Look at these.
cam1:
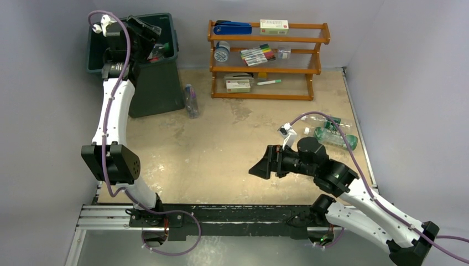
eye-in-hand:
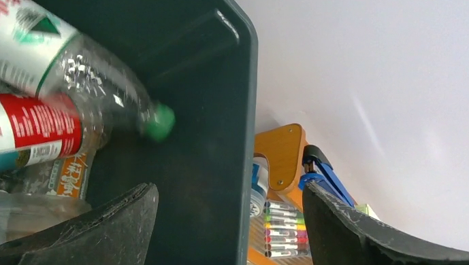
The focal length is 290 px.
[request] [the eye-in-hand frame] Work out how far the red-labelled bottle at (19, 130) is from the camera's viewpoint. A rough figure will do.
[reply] 22 centimetres
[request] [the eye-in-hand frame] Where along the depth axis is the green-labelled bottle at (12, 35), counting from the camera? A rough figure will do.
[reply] 23 centimetres
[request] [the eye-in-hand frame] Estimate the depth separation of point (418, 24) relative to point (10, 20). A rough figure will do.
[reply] 7 centimetres
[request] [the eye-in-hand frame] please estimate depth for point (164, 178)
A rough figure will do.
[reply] 28 centimetres
